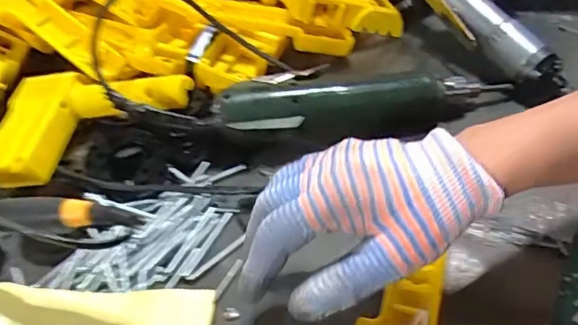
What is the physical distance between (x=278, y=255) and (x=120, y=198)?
21.1 cm

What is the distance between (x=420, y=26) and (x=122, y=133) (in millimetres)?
317

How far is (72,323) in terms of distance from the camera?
0.359m

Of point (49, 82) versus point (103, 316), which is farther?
point (49, 82)

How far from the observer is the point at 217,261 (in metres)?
0.392

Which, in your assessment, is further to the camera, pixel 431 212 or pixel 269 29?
pixel 269 29

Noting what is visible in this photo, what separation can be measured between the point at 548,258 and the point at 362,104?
0.626 ft

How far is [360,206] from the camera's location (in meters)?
0.258

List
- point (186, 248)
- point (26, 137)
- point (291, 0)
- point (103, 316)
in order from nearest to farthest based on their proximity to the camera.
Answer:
point (103, 316), point (186, 248), point (26, 137), point (291, 0)

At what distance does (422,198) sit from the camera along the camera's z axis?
25.5 centimetres

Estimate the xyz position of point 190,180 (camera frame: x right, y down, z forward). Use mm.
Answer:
(-78, 16, 449)

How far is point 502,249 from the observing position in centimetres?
36.8

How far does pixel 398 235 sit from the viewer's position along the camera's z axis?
25.5 cm

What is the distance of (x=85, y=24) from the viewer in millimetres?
519

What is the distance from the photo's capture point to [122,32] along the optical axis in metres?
0.537

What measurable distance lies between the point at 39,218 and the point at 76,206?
0.023 meters

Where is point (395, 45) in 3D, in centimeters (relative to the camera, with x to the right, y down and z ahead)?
(11.0, -11.7, 54.6)

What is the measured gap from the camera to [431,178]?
25.8 cm

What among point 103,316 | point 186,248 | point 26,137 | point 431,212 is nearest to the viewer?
point 431,212

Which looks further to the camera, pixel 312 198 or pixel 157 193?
pixel 157 193

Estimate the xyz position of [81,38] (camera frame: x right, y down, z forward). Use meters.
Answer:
(-0.181, -0.107, 0.512)

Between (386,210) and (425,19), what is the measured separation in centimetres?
36.6

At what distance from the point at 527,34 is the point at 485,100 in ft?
0.221
